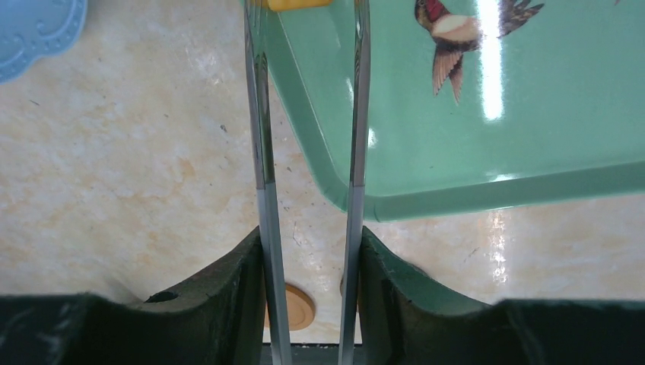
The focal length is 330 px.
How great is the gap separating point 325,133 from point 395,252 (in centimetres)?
12.9

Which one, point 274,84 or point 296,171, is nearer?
point 274,84

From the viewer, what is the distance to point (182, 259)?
35.2cm

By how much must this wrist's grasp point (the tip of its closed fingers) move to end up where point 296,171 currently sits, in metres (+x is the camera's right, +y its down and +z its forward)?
(-0.016, -0.031, 0.103)

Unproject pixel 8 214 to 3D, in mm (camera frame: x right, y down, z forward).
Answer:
(-345, 33, 357)

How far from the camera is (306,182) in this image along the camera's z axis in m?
0.257

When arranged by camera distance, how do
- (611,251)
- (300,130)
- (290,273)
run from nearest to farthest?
(300,130) → (611,251) → (290,273)

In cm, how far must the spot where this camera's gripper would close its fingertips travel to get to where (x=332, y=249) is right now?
15.5

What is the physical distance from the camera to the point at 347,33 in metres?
0.181

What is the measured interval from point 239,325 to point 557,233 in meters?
0.258

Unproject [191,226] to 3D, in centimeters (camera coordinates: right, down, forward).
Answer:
(-12.6, 4.0, 31.5)

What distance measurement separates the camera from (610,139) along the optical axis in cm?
19.2

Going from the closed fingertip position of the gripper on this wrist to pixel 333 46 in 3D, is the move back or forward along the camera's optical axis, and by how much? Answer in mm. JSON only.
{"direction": "forward", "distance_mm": 38}

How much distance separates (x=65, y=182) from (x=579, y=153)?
1.367ft

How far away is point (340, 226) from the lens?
0.280 metres

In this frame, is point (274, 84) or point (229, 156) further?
point (229, 156)

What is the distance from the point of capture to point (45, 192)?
0.323m

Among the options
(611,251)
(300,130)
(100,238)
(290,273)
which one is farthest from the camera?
(100,238)

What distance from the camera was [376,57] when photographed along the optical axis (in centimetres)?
18.7

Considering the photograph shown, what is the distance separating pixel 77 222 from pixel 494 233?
404 mm

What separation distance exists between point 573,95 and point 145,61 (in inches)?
10.32

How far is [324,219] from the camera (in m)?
0.278

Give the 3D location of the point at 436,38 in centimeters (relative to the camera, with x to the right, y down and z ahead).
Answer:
(6.1, -7.8, 17.5)

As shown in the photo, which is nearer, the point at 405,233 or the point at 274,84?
the point at 274,84

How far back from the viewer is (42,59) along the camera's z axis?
0.756 feet

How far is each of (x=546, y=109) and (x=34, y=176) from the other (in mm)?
424

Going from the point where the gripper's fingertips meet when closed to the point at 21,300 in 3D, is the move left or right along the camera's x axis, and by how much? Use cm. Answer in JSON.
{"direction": "left", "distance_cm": 2.7}
